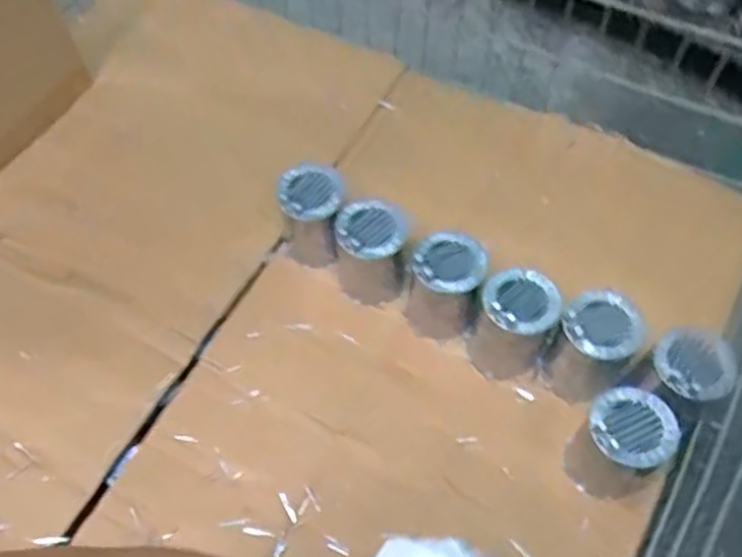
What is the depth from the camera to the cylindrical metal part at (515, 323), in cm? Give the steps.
Edge pixels: (513, 267), (513, 377)
Real span across the view ≈ 13.2 cm
Apparent span = 377 - 267 = 110 px
Focal length ≈ 730 px
Distance = focal length · real span / apparent span = 730 · 13.2 / 110 = 87.6 cm
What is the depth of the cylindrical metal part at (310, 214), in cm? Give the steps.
Edge pixels: (309, 163), (309, 266)
Real span across the view ≈ 13.5 cm
Apparent span = 266 - 163 = 103 px
Distance = focal length · real span / apparent span = 730 · 13.5 / 103 = 95.7 cm
